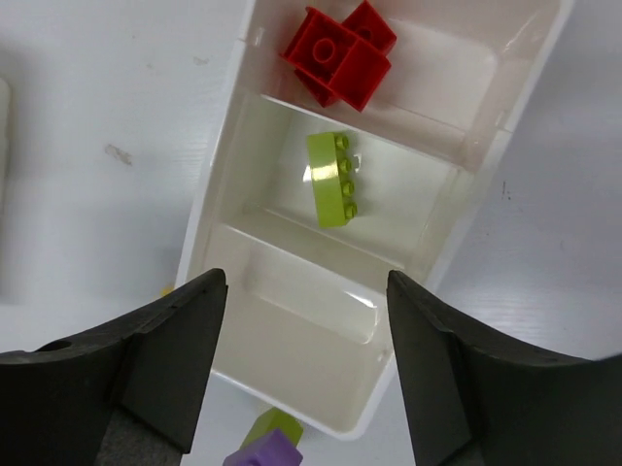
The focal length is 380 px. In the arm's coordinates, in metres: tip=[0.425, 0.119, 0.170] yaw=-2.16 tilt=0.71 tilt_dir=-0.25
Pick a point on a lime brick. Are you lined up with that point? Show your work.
Lime brick: at (330, 179)
Where the gripper would land if it went straight down: (367, 217)
Offset right in the picture ≈ -0.020 m
Offset up in the picture ≈ 0.030 m
Picture right, in the arm's axes = (cos(yaw), sin(yaw)) = (cos(-2.16), sin(-2.16)) = (-0.556, -0.831)
Picture up, in the arm's axes = (-sin(yaw), cos(yaw)) = (0.831, -0.556)
Move = offset right × picture right + offset up × picture up = -0.020 × (-0.556, -0.831) + 0.030 × (0.831, -0.556) = (0.036, 0.000) m
Goal = tip + move = (0.425, 0.119) + (0.036, 0.000) = (0.461, 0.119) m
Length of the move = √(0.036² + 0.000²) = 0.036 m
Lined up (within 0.02 m)? 0.036 ≥ 0.02, so no
